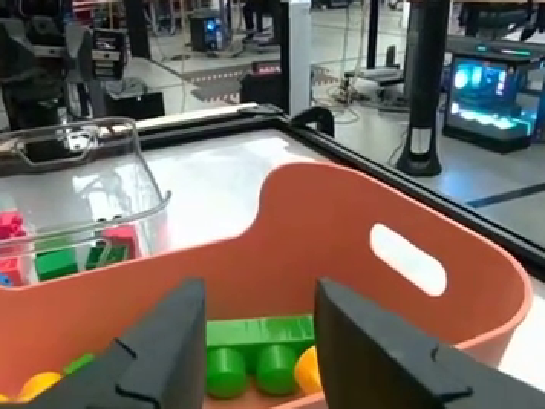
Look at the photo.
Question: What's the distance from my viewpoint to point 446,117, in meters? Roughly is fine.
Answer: 3.71 m.

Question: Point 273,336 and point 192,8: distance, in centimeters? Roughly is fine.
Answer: 495 cm.

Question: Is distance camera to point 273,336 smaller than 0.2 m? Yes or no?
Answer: No.

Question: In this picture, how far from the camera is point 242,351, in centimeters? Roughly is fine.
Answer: 29 cm.

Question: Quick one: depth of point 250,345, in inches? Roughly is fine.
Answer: 11 in.

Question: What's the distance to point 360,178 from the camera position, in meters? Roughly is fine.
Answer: 0.30 m.

